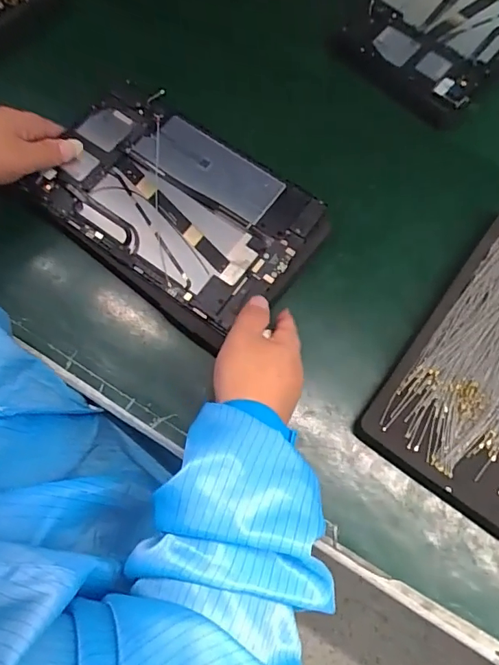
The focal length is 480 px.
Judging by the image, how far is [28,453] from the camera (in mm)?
298

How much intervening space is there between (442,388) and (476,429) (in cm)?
4.0

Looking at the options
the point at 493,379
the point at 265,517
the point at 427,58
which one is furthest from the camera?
the point at 427,58

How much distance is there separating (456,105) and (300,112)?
176mm

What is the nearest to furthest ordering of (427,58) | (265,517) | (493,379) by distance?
(265,517) → (493,379) → (427,58)

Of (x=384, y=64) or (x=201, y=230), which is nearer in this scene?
(x=201, y=230)

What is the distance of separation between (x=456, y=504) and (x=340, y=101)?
0.43 meters

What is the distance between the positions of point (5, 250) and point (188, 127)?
217 millimetres

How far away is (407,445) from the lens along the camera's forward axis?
15.04 inches

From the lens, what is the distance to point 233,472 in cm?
27.1

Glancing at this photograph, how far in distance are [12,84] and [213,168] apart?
0.633 ft

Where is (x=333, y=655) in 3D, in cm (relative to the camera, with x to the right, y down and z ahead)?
(17.6, 67.5, 100.5)

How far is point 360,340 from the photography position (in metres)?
0.41

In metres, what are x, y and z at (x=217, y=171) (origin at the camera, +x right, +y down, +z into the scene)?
(-0.029, -0.146, 0.439)

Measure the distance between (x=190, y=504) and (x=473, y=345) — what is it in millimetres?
269

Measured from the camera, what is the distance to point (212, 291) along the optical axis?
1.311 feet

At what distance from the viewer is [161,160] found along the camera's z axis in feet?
1.45

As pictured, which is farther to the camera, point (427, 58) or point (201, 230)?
point (427, 58)

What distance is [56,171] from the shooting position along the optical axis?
0.42m

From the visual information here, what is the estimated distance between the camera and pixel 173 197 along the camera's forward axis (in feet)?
1.41

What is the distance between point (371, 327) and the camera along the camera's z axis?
41.4cm

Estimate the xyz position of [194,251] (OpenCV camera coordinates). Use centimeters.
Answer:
(-4.7, -7.0, 41.6)
